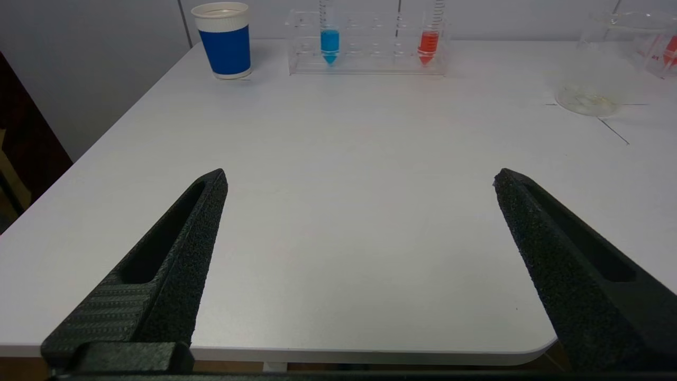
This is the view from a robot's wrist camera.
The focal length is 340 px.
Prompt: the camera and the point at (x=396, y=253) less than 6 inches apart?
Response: nope

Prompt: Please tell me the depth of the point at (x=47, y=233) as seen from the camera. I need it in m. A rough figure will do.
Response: 0.29 metres or so.

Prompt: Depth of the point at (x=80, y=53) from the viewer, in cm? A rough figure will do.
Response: 73 centimetres or so.

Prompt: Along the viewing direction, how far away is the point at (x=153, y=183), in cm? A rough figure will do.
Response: 33 centimetres from the camera.

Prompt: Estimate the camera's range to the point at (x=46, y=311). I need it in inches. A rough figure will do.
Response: That's 9 inches.

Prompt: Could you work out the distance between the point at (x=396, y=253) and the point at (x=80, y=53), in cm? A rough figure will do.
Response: About 83 centimetres apart.

